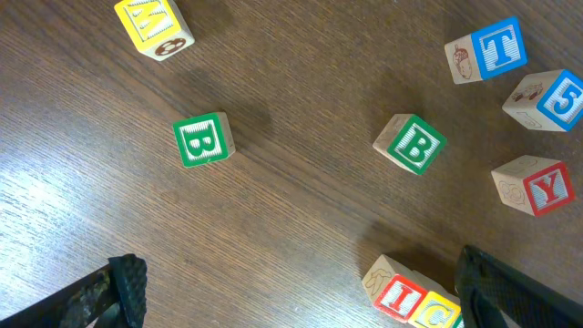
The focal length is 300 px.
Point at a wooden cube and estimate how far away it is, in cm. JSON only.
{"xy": [531, 179], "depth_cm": 19.9}
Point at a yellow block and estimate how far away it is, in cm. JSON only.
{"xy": [435, 313], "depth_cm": 21.3}
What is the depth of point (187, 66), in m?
0.21
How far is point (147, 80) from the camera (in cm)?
20.9
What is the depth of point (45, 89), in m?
0.21
